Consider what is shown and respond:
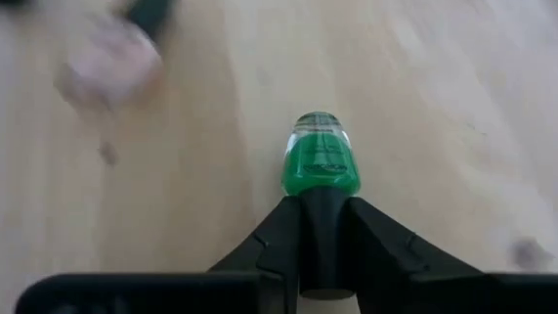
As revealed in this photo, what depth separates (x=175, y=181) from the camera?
0.104 m

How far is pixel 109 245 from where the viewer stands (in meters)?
0.092

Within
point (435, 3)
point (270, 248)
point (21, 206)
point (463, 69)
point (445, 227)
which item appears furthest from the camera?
point (435, 3)

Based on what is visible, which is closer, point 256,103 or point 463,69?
point 256,103

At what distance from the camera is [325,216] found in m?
0.092

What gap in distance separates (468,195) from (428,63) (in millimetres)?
73

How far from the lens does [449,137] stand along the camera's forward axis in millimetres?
143

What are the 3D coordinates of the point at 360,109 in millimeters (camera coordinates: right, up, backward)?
(36, 21, -137)

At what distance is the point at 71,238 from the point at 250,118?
6.8 centimetres

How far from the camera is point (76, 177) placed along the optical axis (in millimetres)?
98

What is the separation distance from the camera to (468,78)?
166mm

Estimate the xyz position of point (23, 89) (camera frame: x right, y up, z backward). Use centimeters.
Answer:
(-8.4, 2.2, -10.6)

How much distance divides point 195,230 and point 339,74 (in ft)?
0.302

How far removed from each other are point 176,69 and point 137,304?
0.338 feet

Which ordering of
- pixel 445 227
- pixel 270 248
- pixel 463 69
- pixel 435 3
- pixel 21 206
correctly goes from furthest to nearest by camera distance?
pixel 435 3 > pixel 463 69 > pixel 445 227 > pixel 21 206 > pixel 270 248

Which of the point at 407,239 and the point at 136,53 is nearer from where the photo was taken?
the point at 407,239

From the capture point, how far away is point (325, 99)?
5.31 inches

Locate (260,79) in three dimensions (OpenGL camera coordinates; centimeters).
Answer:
(-0.8, 3.2, -13.1)

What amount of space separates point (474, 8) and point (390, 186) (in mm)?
157

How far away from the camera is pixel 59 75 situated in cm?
11.1

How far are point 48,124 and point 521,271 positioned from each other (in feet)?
0.587

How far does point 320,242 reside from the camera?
8.7 cm

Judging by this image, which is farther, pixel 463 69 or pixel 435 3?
pixel 435 3
